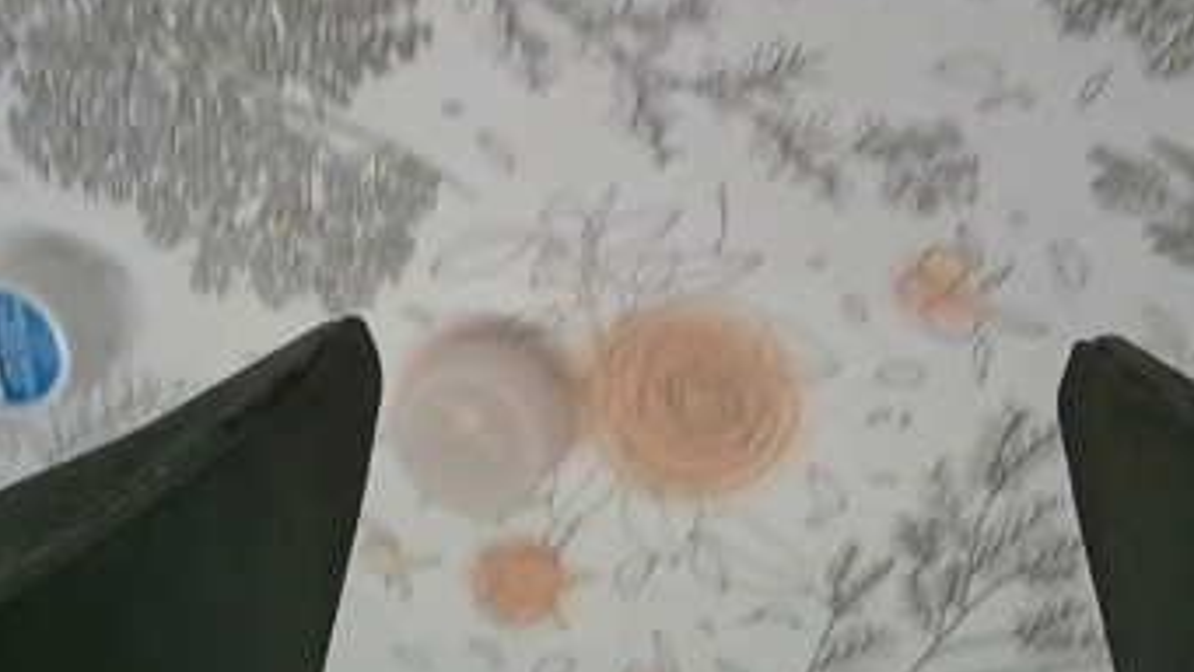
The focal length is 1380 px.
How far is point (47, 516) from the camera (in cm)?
9.0
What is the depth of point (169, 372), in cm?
28.2
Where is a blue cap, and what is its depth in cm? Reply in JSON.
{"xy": [8, 344], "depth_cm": 27.0}
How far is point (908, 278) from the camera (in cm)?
24.8
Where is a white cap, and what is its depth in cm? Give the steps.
Location: (481, 411)
Opposite edges: (414, 483), (553, 344)
Apparent span = √((553 - 414)² + (483 - 344)²) = 197 px
Actual span ≈ 4.0 cm
Distance from the camera = focal length · actual span / apparent span = 1380 · 4.0 / 197 = 28.0 cm
